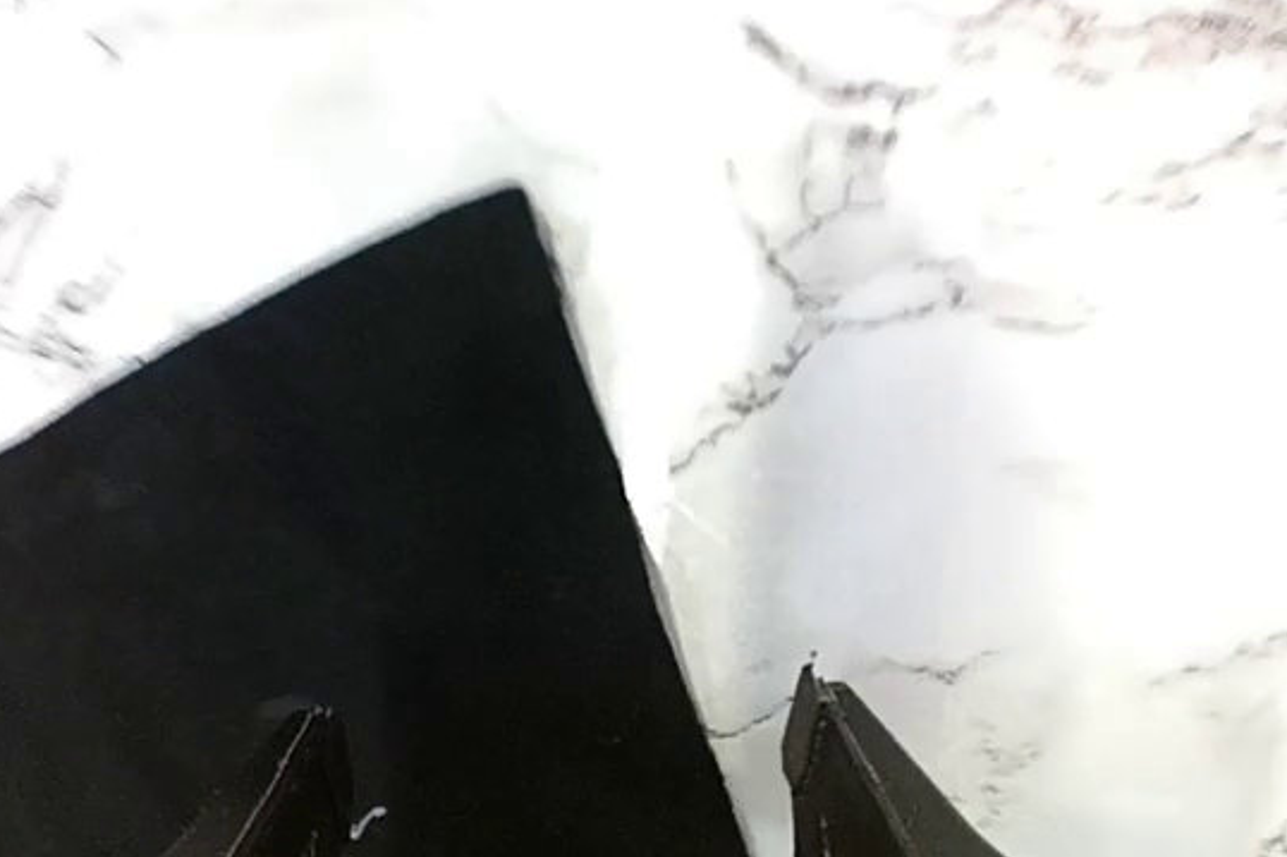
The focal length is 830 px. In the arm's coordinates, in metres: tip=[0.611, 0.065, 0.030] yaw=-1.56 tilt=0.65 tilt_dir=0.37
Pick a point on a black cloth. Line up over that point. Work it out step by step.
Black cloth: at (273, 532)
Going straight down, the gripper lands at: (570, 723)
Gap right in the image ~ -0.046 m
Gap up in the image ~ 0.025 m
Image right, in the arm's axes = (cos(yaw), sin(yaw)) = (cos(-1.56), sin(-1.56)) = (0.011, -1.000)
Image up, in the arm's axes = (-sin(yaw), cos(yaw)) = (1.000, 0.011)
Move = gap right * image right + gap up * image up = -0.046 * (0.011, -1.000) + 0.025 * (1.000, 0.011) = (0.024, 0.046) m
Target = tip + move = (0.611, 0.065) + (0.024, 0.046) = (0.635, 0.111) m
Length of the move = sqrt(0.024**2 + 0.046**2) = 0.052 m
Already lined up (within 0.02 m)? 0.052 >= 0.02, so no
